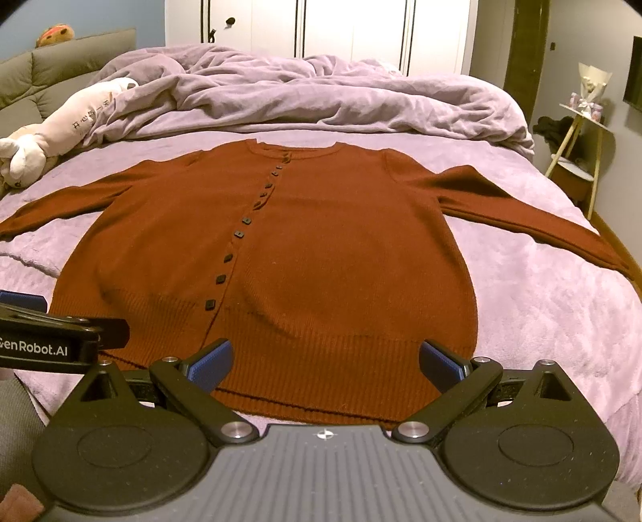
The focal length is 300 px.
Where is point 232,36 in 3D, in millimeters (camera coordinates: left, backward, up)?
(743, -1760, 1874)

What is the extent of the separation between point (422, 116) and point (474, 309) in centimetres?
64.7

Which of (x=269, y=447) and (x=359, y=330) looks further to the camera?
(x=359, y=330)

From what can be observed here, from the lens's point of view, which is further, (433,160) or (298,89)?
(298,89)

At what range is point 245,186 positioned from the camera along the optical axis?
421 mm

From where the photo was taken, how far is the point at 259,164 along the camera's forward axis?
487 mm

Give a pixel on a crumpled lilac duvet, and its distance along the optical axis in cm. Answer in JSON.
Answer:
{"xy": [304, 96], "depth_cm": 67.9}

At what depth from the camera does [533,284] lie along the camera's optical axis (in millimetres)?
276

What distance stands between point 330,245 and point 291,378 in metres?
0.152

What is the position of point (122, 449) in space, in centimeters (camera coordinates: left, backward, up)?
(4.0, -4.1, -3.6)

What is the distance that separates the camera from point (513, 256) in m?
0.315

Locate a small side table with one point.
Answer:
(581,120)

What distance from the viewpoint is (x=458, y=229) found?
36.0 centimetres

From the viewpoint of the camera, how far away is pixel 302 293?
0.267 meters

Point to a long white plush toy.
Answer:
[60,128]

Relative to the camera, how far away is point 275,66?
90.1 cm

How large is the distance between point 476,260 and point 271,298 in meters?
0.228

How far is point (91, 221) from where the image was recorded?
37.4cm

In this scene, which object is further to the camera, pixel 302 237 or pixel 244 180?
pixel 244 180

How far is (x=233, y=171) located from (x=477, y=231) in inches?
15.34
